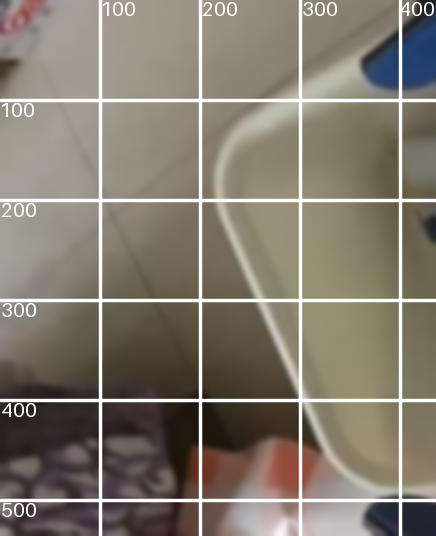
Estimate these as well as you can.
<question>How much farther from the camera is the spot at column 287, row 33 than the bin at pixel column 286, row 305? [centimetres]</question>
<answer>22 cm</answer>
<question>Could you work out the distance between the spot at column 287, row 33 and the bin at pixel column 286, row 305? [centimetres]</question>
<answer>36 cm</answer>
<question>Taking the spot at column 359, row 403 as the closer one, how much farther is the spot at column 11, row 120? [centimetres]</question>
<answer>52 cm</answer>
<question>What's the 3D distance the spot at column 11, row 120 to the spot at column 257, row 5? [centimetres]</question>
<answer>50 cm</answer>
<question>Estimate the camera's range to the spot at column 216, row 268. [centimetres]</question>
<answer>64 cm</answer>
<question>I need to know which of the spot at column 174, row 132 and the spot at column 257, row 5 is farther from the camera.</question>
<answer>the spot at column 174, row 132</answer>
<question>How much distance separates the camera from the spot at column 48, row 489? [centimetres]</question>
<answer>44 cm</answer>
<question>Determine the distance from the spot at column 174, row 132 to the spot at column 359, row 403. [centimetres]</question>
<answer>44 cm</answer>
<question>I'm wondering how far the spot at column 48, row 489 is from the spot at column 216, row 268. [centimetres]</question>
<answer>34 cm</answer>
